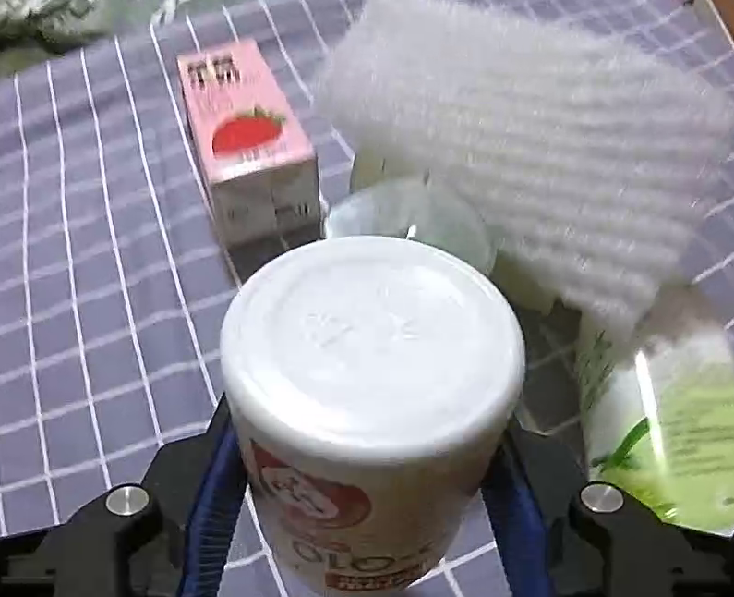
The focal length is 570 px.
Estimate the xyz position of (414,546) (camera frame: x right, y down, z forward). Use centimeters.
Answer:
(0.9, 4.5, 9.7)

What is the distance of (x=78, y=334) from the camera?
23.6 cm

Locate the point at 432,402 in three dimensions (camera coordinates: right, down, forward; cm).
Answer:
(0.9, 1.5, 7.9)

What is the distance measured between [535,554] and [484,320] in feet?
0.125

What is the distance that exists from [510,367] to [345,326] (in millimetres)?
26

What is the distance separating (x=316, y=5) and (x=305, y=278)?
337mm

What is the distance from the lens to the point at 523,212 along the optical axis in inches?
6.81

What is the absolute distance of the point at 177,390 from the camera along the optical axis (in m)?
0.218

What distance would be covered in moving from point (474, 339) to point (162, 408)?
0.164m

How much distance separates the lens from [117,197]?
0.285 m

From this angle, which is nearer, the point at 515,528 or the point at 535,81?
the point at 515,528

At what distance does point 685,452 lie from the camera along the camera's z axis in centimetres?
13.8

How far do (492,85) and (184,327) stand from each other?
0.519 ft

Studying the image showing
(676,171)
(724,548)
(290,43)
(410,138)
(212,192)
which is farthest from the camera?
(290,43)

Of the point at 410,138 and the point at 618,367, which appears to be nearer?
the point at 618,367

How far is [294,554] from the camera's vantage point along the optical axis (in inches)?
4.07

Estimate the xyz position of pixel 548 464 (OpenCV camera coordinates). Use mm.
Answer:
(30, 28, 88)

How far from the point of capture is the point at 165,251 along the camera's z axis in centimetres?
26.1

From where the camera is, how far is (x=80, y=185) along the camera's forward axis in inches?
11.52

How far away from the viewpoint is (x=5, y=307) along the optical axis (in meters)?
0.245

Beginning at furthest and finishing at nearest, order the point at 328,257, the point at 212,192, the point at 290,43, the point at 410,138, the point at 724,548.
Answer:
1. the point at 290,43
2. the point at 212,192
3. the point at 410,138
4. the point at 328,257
5. the point at 724,548

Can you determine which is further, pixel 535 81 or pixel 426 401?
pixel 535 81

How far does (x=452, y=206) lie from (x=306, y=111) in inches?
6.93
